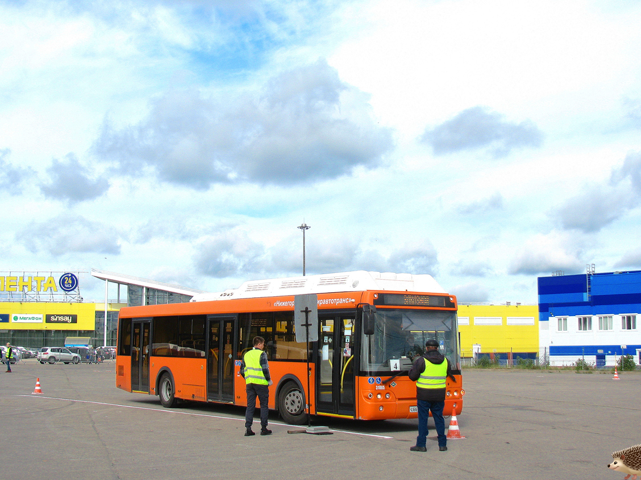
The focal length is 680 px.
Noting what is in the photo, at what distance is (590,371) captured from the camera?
43684mm

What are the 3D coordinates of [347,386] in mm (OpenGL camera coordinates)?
(501, -2719, -12579)

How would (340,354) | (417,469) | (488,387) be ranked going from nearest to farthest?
1. (417,469)
2. (340,354)
3. (488,387)

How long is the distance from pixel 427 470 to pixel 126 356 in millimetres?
13042

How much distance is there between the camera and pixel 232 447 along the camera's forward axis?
424 inches

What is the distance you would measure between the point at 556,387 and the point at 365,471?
20889 millimetres

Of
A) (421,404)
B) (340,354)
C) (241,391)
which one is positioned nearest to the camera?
(421,404)

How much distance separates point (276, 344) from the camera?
14365 millimetres

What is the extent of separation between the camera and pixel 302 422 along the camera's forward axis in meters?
13.5

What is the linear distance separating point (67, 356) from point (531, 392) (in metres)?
43.1

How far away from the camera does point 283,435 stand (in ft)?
39.9

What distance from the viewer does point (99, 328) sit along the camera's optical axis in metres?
75.1

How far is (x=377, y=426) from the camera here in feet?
44.8

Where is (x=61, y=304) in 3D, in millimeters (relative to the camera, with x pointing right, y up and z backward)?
(-28253, -7051, -73890)

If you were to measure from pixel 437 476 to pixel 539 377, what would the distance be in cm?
3032

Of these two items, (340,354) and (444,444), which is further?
(340,354)

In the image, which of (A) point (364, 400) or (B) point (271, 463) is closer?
(B) point (271, 463)

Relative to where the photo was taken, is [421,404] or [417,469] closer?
[417,469]

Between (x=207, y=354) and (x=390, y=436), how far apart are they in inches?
235

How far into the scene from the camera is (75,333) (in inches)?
2948

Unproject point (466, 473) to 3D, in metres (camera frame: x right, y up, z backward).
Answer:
(1.85, -2.96, -8.57)

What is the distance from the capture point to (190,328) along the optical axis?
17.2m

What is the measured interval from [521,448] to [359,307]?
3752 mm
